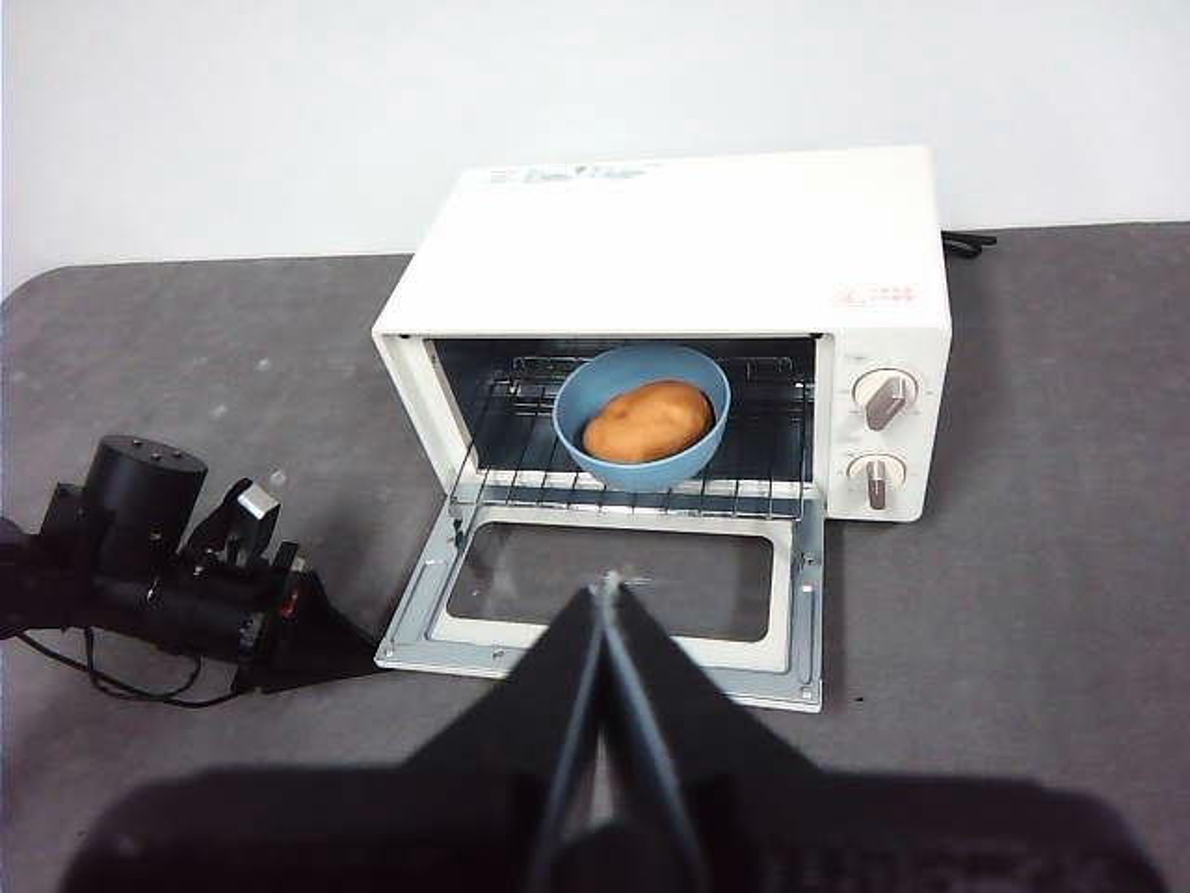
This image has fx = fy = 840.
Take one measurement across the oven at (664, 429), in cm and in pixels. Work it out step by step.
Physical size ~ 35.6 cm
Edges: (417, 431), (934, 428)
Apparent size = sqrt((934 - 417)**2 + (431 - 428)**2) = 517 px
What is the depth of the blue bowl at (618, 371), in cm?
57.3
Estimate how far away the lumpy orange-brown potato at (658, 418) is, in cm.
56.6
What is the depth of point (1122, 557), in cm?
58.6
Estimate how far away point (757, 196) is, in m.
0.588
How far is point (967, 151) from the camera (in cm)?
81.3
